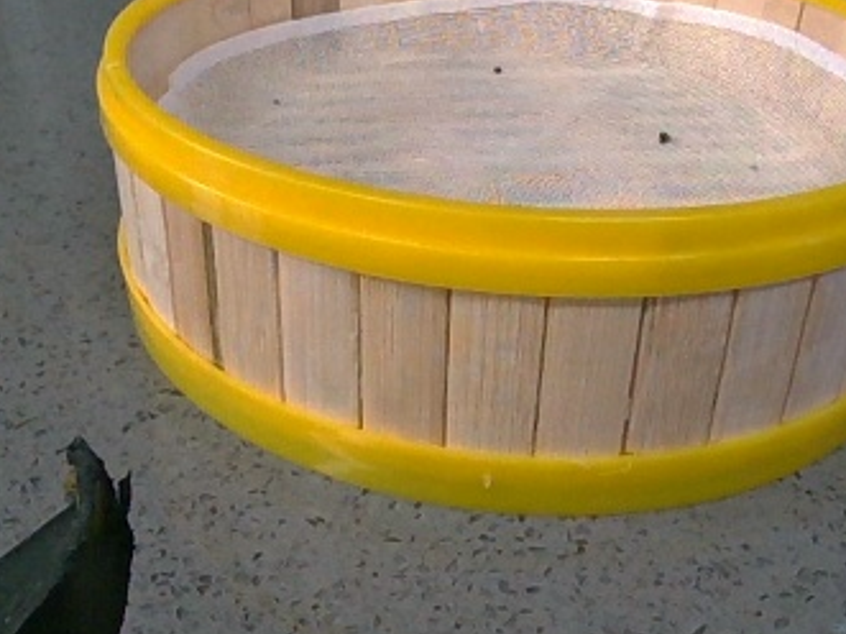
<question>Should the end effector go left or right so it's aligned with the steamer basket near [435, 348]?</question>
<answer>left</answer>
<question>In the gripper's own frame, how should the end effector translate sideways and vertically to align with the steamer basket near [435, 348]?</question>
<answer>left: 1.2 cm; down: 3.3 cm</answer>
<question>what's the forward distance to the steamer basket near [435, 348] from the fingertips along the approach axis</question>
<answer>approximately 8.5 cm</answer>
